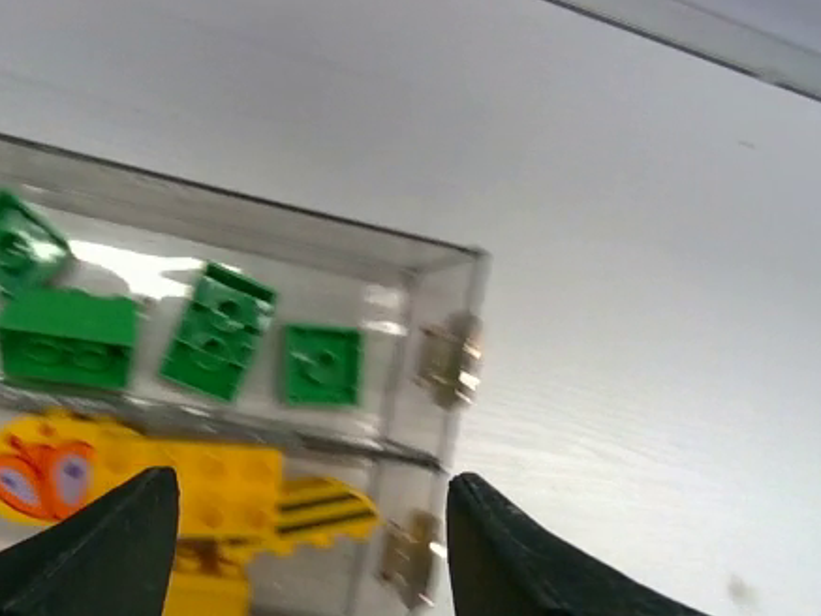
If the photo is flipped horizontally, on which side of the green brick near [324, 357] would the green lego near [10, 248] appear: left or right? Right
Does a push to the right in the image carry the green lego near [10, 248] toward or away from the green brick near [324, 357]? Toward
